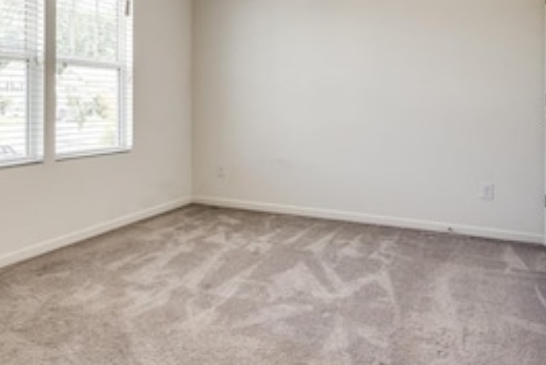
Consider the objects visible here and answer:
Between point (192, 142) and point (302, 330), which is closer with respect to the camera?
point (302, 330)

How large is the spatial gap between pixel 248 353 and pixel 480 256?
2.14 meters

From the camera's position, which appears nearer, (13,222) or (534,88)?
(13,222)

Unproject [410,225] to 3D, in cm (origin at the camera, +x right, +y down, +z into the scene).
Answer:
(111, 31, 462)

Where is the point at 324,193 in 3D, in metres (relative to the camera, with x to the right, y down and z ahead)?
(0.44, 0.06, 4.88)

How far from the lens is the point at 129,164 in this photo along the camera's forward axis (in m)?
4.38

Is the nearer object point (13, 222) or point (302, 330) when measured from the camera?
point (302, 330)

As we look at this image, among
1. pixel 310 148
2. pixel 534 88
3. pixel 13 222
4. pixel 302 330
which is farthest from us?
pixel 310 148

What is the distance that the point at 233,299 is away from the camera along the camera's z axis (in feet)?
9.71

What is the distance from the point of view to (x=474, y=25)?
13.7ft

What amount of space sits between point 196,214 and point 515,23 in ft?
10.1

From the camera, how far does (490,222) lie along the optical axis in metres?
4.38

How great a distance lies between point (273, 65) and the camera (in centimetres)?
487

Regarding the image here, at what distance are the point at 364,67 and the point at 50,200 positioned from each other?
278 cm

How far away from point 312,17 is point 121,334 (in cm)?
326

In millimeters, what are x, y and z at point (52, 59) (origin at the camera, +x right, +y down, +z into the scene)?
(-1551, -869, 3433)

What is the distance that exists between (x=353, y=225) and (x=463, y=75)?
153 cm

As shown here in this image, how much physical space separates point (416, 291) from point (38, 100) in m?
2.65

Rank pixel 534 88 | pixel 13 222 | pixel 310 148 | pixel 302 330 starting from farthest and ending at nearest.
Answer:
pixel 310 148
pixel 534 88
pixel 13 222
pixel 302 330

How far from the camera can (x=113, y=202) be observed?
13.8 ft

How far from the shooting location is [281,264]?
359 centimetres

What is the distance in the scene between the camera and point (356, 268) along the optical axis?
3549mm

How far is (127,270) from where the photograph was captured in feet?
10.9
